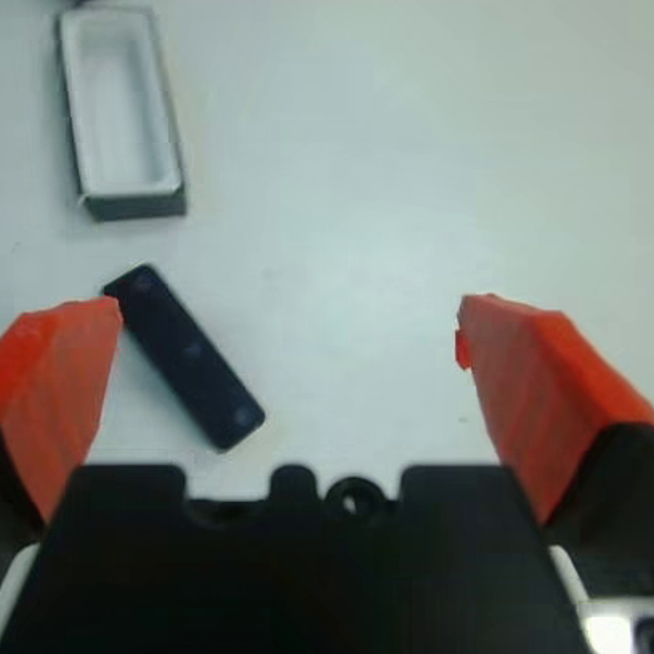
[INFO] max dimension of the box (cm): 10.3
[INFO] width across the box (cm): 4.4
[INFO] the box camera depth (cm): 21.7
